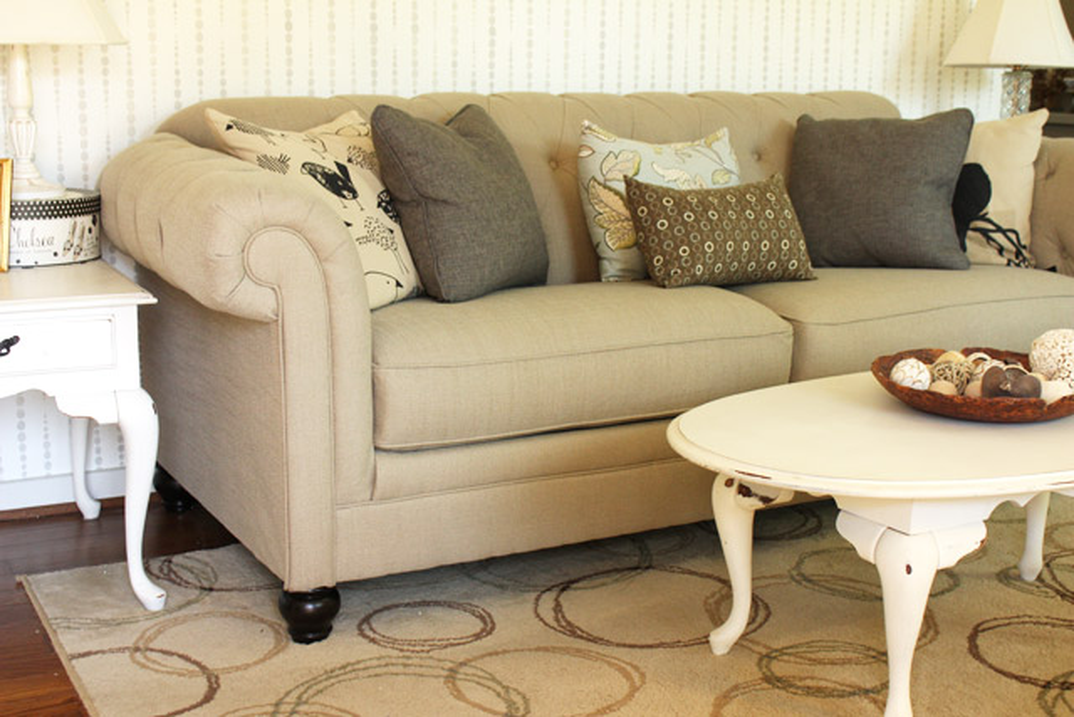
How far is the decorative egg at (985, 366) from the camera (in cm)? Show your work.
Opposite edges: (973, 364), (1005, 364)
Real size ≈ 4.9 cm
Size in pixels = 1005 - 973 = 32 px
Focal length ≈ 1230 px
Depth = focal length * real size / size in pixels = 1230 * 4.9 / 32 = 188.3 cm
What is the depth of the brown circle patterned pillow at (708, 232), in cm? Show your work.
Opposite edges: (636, 233), (804, 232)
Real size ≈ 35.4 cm
Size in pixels = sqrt((804 - 636)^2 + (233 - 232)^2) = 168 px
Depth = focal length * real size / size in pixels = 1230 * 35.4 / 168 = 259.2 cm
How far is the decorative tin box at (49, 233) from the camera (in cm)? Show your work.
Opposite edges: (9, 228), (102, 228)
Real size ≈ 17.9 cm
Size in pixels = 102 - 9 = 93 px
Depth = focal length * real size / size in pixels = 1230 * 17.9 / 93 = 236.7 cm
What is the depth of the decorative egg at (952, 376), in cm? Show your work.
Opposite edges: (932, 374), (971, 374)
Real size ≈ 6.1 cm
Size in pixels = 971 - 932 = 39 px
Depth = focal length * real size / size in pixels = 1230 * 6.1 / 39 = 192.4 cm
